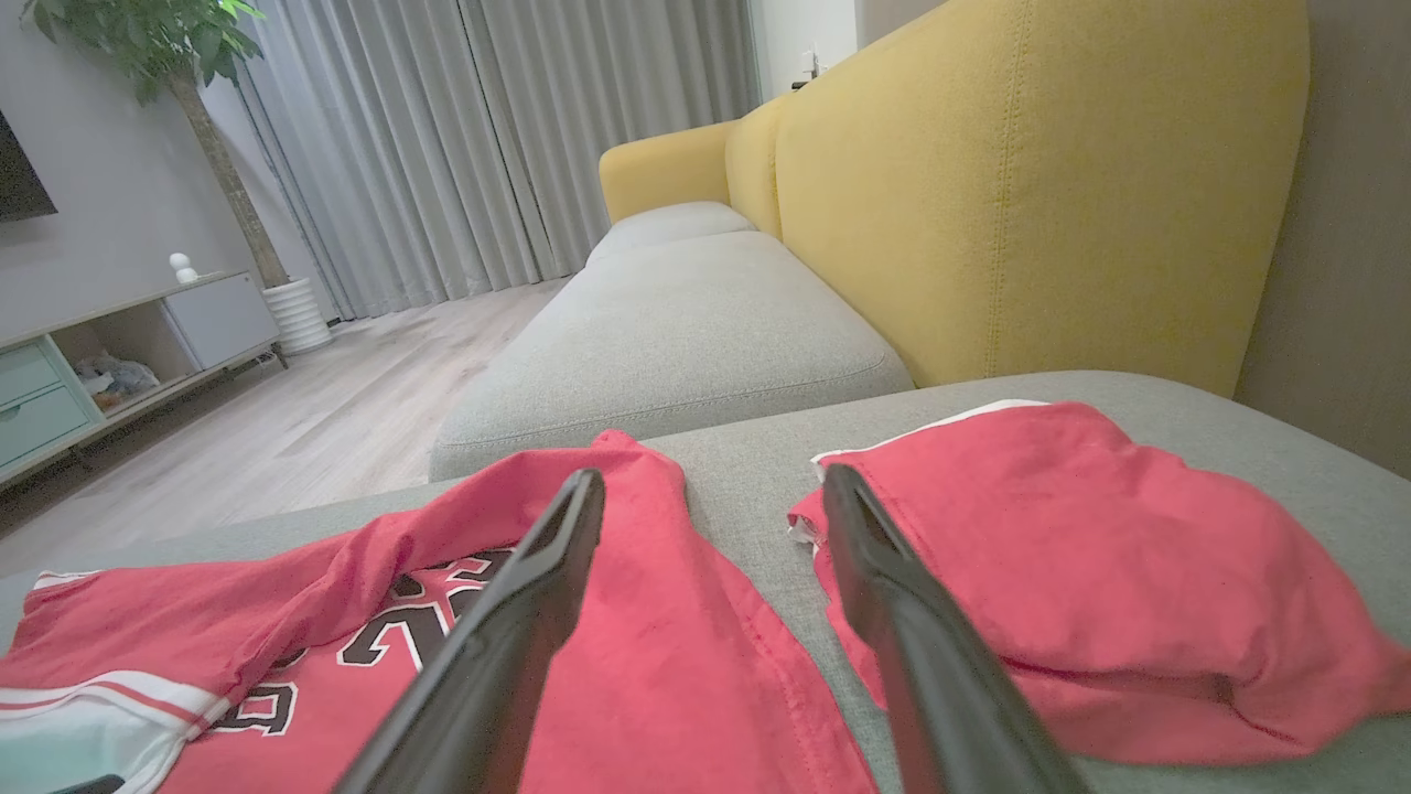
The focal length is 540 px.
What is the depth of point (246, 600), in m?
0.271
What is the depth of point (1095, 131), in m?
0.432
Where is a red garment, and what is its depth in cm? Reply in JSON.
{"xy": [1058, 573], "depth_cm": 18.5}
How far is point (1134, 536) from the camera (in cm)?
19.5
